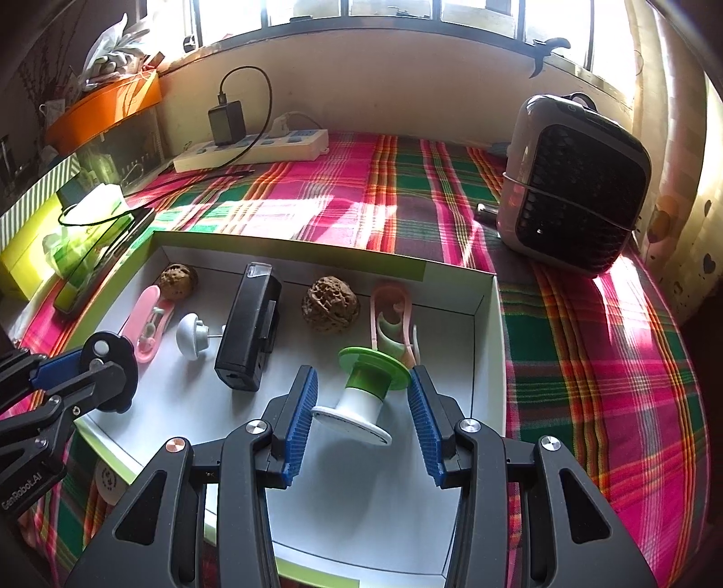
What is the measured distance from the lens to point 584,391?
4.78 inches

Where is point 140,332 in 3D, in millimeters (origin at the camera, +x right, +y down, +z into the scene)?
(-127, 17, 125)

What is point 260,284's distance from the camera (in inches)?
5.49

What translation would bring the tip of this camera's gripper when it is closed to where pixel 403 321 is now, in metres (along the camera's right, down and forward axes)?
(0.021, -0.028, 0.005)

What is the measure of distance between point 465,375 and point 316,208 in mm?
186

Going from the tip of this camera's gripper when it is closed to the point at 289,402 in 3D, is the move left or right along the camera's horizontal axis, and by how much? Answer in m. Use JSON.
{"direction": "left", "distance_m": 0.025}

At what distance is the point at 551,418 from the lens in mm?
115

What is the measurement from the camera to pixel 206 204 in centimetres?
25.9

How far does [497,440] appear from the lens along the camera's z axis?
0.223ft

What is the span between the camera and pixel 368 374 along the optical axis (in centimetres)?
10.7

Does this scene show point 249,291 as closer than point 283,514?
No

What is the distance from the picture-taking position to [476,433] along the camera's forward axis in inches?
2.85

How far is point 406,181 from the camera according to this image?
278 mm

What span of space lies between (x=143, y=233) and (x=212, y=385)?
22.9 cm

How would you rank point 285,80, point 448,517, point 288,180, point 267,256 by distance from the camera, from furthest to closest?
1. point 285,80
2. point 288,180
3. point 267,256
4. point 448,517

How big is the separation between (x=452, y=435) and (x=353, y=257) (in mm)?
103

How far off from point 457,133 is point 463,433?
45.6 cm

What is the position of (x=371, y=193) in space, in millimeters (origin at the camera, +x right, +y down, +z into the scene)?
(12, -107, 257)

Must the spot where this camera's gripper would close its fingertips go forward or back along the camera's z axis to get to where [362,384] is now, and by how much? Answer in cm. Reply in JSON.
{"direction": "back", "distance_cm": 2.4}

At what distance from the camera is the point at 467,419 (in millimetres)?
79

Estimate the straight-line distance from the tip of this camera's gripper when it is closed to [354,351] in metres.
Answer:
0.027

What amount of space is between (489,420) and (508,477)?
3.5 cm

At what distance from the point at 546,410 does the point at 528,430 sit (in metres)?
0.018

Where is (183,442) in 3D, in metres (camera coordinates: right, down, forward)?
(-0.053, 0.042, 0.064)

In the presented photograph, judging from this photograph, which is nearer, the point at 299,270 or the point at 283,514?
the point at 283,514

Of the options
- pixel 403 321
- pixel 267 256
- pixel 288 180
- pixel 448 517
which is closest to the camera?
pixel 448 517
